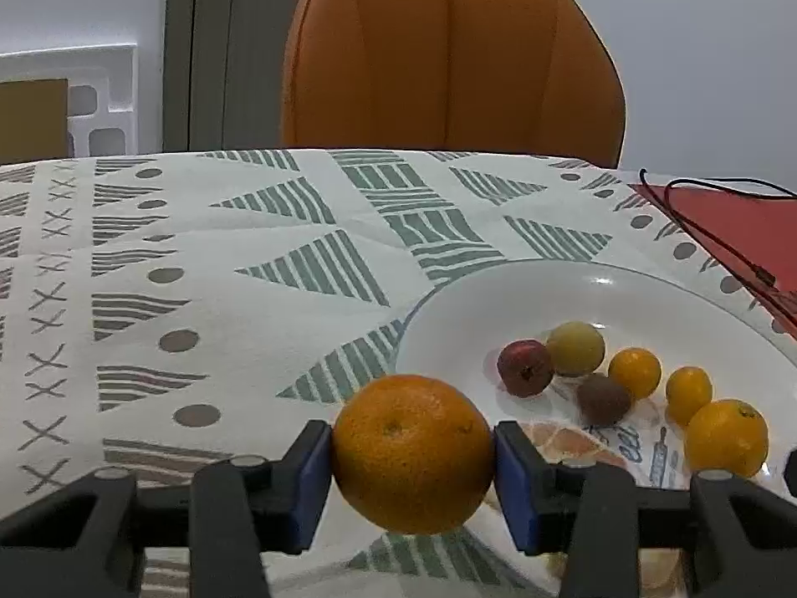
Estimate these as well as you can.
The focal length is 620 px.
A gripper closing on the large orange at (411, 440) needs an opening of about 3.5 cm.
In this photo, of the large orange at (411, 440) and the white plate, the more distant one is the white plate.
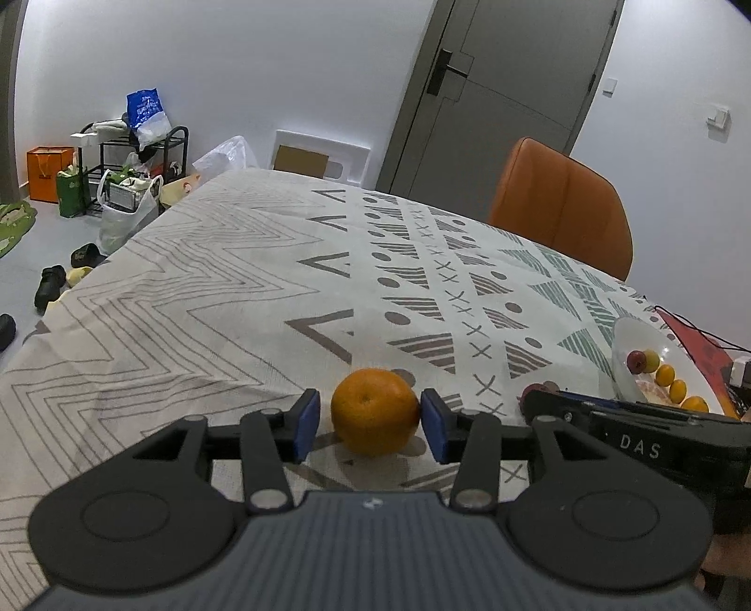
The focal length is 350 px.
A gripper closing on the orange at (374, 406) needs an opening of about 3.7 cm.
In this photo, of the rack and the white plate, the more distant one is the rack.
